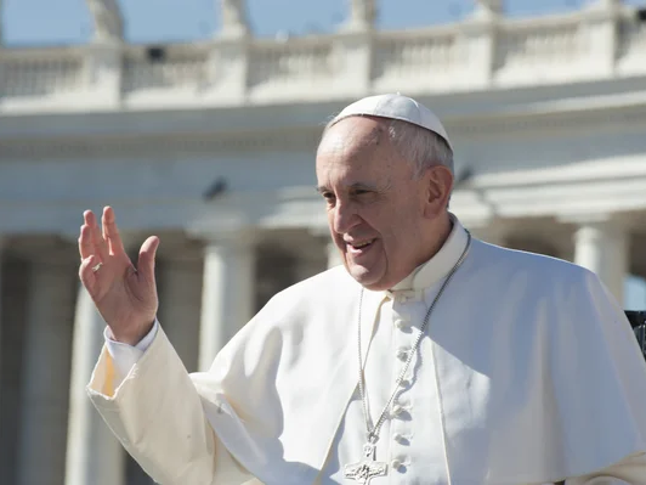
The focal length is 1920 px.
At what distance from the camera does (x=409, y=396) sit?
9.73m

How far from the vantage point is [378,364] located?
392 inches

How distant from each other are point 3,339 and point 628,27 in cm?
2201

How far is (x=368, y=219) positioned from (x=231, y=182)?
4055 cm

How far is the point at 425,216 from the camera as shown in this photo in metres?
9.83

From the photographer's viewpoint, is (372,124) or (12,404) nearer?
(372,124)

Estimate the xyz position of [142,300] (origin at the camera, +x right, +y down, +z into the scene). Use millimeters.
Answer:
(-908, 293, 9687)

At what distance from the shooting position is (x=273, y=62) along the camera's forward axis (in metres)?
51.6

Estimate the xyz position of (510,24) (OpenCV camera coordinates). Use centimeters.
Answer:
(468, -542, 4800)

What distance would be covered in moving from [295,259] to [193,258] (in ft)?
9.56

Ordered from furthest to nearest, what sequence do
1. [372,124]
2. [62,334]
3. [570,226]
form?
[62,334] → [570,226] → [372,124]

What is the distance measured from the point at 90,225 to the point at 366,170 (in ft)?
4.61

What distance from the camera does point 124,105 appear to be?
171 ft

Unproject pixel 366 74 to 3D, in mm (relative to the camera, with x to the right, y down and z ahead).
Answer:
(1118, -4345, 49906)

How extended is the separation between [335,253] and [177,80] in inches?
329

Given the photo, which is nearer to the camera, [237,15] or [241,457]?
[241,457]

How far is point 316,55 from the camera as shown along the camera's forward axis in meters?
51.2

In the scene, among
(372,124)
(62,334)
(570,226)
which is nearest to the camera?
(372,124)

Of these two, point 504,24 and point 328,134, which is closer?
point 328,134

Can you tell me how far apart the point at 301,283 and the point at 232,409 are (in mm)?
808

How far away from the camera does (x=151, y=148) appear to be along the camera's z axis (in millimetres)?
51062

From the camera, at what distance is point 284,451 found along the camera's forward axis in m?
10.0

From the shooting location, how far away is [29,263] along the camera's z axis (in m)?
56.2
